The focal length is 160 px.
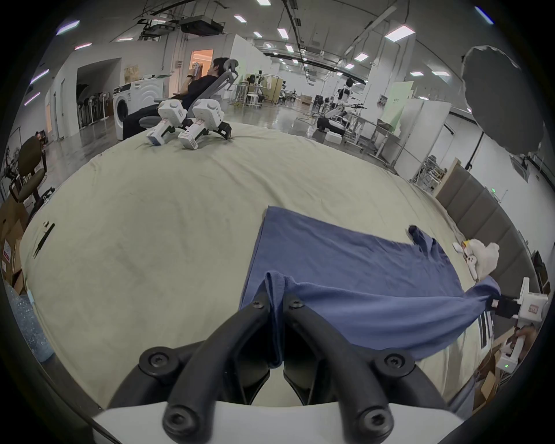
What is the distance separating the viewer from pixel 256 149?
0.567m

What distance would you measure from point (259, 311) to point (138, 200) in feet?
1.224

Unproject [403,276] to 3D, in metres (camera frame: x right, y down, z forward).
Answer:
(0.283, 0.122, 0.287)

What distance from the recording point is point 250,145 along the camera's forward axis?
0.593m

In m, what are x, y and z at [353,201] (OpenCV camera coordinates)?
(0.222, -0.061, 0.451)

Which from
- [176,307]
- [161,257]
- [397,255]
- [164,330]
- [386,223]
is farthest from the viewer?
[386,223]

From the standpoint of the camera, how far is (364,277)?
26.8cm

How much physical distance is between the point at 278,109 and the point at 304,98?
1706 millimetres

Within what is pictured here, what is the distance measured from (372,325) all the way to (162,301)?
0.302 m

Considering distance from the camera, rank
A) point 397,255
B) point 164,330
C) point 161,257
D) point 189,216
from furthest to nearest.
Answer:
point 397,255
point 189,216
point 161,257
point 164,330

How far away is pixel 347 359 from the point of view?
0.146 feet

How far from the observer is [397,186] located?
71.0cm

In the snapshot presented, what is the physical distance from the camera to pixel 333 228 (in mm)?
342

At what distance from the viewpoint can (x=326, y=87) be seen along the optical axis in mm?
4729

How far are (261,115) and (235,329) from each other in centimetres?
458.7

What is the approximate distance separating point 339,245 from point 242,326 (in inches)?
11.03

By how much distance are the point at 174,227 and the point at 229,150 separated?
373 millimetres

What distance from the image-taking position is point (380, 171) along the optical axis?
0.802 m

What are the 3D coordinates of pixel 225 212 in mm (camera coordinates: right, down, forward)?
(-104, -20, 309)

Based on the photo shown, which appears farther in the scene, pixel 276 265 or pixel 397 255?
pixel 397 255

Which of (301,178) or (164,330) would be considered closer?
(164,330)

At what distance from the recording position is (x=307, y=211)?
366mm

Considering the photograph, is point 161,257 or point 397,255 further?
point 397,255
